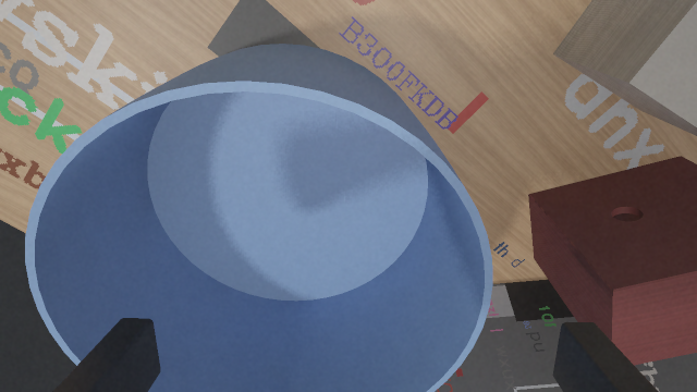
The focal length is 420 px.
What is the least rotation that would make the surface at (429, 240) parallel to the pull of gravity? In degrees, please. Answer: 3 deg
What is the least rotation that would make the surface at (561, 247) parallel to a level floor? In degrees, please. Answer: 90 deg
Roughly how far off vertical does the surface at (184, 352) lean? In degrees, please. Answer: 2 deg
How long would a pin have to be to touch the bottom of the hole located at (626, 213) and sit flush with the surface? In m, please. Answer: 0.003 m
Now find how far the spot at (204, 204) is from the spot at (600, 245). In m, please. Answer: 0.151 m
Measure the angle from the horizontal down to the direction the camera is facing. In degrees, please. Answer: 62 deg
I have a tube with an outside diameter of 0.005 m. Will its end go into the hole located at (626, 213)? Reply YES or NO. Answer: YES
